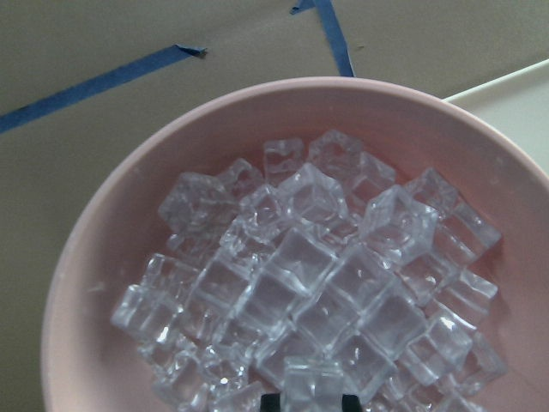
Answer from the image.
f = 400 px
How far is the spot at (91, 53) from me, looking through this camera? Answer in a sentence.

The spot at (91, 53) has a depth from the camera of 27.0 centimetres.

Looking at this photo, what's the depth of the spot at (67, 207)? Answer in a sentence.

From the viewpoint of this photo, the spot at (67, 207) is 26.7 centimetres away.

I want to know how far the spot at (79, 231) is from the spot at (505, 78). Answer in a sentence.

Between the spot at (79, 231) and the spot at (505, 78), the distance is 26.1 centimetres.

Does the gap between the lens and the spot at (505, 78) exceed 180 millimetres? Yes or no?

Yes.

